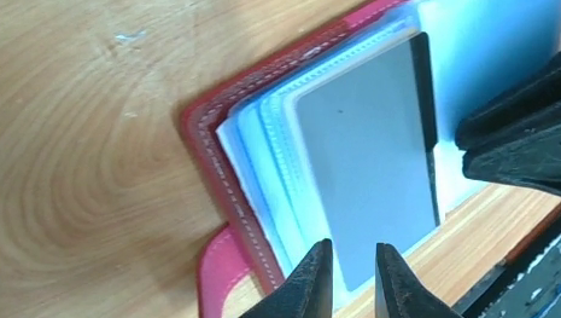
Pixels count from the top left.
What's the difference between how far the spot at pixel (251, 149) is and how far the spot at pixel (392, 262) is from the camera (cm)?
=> Depth difference is 3.0 centimetres.
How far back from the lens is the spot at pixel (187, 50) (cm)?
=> Roughly 13.7 centimetres from the viewpoint.
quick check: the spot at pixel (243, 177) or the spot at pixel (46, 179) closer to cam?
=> The nearer one is the spot at pixel (46, 179).
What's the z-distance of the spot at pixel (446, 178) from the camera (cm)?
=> It's 20.7 centimetres away.
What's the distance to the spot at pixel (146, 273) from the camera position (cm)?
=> About 15.3 centimetres from the camera.
